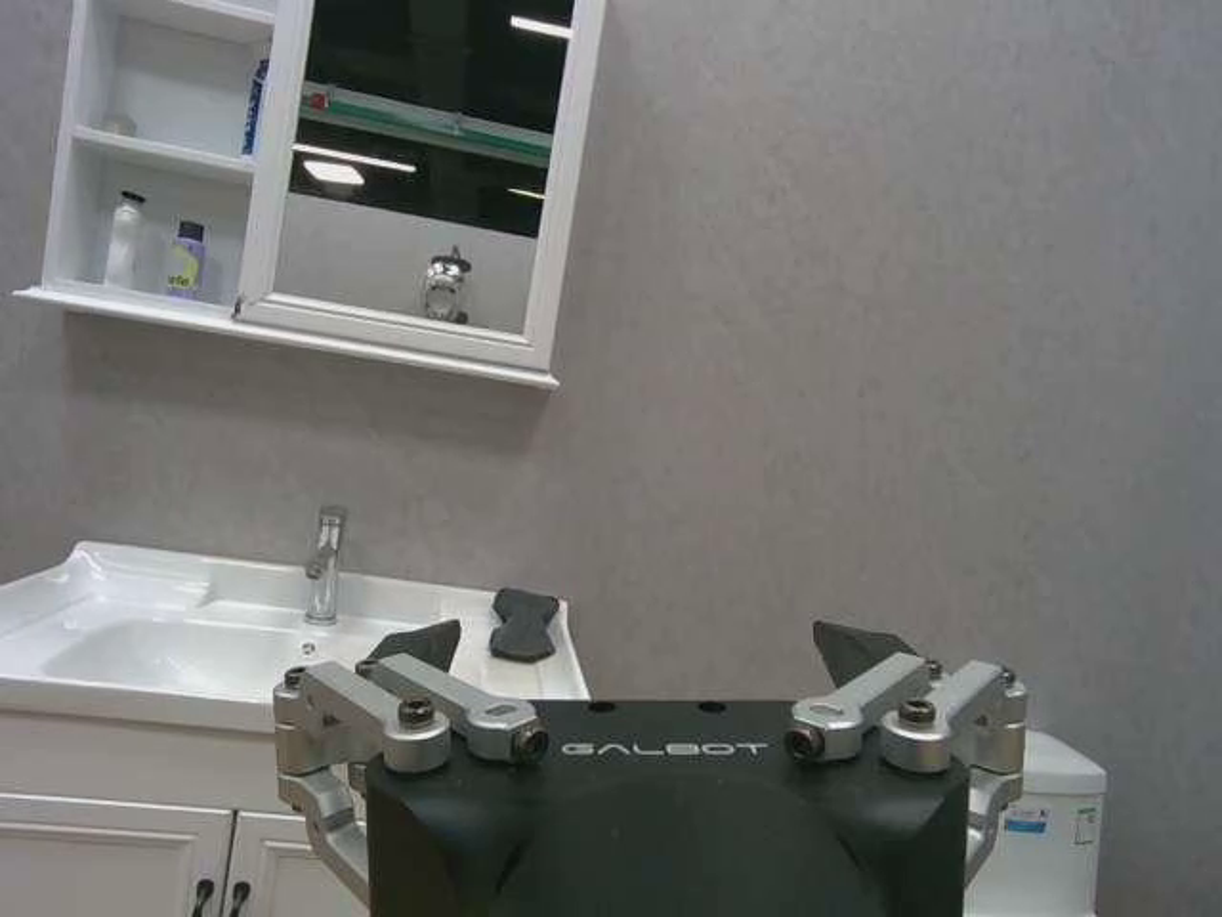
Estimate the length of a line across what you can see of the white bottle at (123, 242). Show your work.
Physical size ≈ 14.4 cm
Edges: (117, 286), (131, 194)
Size in pixels = √((131 − 117)² + (286 − 194)²) = 93 px
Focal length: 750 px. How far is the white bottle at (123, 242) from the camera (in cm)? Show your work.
Distance = focal length × physical size / size in pixels = 750 × 14.4 / 93 = 116.1 cm
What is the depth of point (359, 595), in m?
1.260
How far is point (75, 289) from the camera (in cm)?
110.9
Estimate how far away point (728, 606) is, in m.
1.349
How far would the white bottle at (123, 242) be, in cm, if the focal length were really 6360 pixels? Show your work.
Distance = focal length × physical size / size in pixels = 6360 × 14.4 / 93 = 984.8 cm
